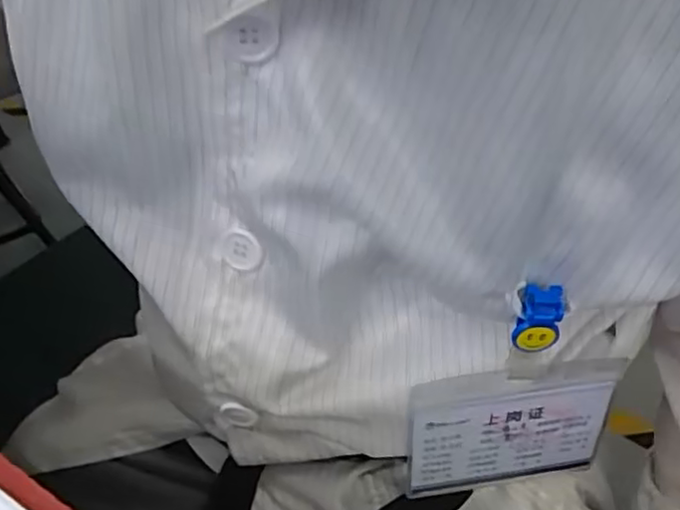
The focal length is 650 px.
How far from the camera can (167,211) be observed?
0.30 metres

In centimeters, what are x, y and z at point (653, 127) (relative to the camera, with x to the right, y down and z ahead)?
(10.2, -4.2, 20.2)

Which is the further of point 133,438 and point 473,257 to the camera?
point 133,438

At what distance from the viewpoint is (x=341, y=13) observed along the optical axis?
220 mm

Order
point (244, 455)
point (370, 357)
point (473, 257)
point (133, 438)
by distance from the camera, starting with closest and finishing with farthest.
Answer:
point (473, 257)
point (370, 357)
point (244, 455)
point (133, 438)

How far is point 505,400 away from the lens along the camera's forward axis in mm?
283

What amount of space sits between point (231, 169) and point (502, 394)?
151 millimetres

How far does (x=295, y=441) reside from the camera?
0.34 m

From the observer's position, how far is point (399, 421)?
0.29 metres

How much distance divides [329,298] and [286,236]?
34 millimetres

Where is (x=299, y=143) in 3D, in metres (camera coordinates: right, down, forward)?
(-0.014, -0.040, 0.235)

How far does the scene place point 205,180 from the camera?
286mm

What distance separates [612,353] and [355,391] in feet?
0.44

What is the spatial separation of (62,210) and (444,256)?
1.28 m

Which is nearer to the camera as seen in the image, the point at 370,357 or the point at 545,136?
the point at 545,136

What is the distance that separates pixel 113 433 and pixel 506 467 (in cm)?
24.3

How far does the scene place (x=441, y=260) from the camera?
24.2 centimetres

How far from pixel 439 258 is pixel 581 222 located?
0.05 meters

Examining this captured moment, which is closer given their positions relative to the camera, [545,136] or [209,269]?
[545,136]

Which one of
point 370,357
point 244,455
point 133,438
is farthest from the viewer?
point 133,438

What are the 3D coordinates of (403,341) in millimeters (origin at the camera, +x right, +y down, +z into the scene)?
(29, 40, 295)

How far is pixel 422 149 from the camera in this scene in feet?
0.75

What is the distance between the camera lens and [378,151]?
230mm
